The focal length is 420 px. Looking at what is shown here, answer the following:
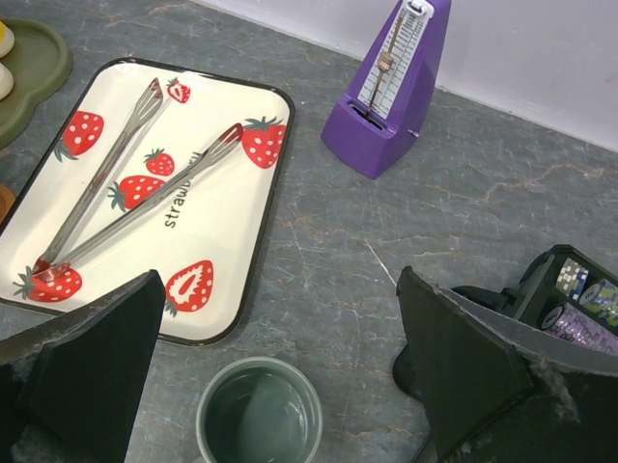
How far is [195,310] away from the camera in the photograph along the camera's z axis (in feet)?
1.34

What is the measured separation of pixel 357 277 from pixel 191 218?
19.4 centimetres

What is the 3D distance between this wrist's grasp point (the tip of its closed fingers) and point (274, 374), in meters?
0.26

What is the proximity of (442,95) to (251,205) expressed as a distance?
341 millimetres

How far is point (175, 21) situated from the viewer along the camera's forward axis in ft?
2.03

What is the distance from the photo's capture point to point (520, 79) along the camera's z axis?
23.53 inches

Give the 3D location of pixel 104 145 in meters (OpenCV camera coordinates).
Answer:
(-0.247, -0.104, 0.489)

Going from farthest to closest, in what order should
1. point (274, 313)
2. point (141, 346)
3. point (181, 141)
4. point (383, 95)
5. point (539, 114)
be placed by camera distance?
point (539, 114) > point (181, 141) > point (383, 95) > point (274, 313) > point (141, 346)

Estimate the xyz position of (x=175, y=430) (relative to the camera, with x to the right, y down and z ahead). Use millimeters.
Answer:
(-118, 176, 359)

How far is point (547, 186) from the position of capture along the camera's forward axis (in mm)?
559

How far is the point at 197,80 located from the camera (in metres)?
0.56

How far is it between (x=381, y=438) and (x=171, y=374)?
0.662ft

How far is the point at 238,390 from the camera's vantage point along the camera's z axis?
1.200 feet

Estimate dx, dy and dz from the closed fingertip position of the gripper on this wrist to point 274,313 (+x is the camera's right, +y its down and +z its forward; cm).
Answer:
(-2.5, 6.6, 27.4)

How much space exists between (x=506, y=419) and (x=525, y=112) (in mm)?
647

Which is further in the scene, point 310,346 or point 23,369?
point 310,346

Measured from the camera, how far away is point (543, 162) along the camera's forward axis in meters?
0.58

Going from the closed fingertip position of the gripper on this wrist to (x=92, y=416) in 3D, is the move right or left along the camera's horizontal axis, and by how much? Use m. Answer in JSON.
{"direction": "left", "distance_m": 0.038}

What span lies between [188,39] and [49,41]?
0.19 m

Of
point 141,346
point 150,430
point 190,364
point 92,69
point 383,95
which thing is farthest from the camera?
point 92,69

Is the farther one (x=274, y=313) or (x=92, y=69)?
(x=92, y=69)

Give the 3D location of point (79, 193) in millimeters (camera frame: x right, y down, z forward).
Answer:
(-258, -43, 452)

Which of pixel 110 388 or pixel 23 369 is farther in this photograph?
pixel 110 388

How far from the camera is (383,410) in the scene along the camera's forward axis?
15.49 inches

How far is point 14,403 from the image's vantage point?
64 millimetres

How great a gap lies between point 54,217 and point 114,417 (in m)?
0.41

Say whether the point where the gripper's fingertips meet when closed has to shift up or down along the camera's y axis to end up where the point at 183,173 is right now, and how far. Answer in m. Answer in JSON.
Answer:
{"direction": "up", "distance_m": 0.085}
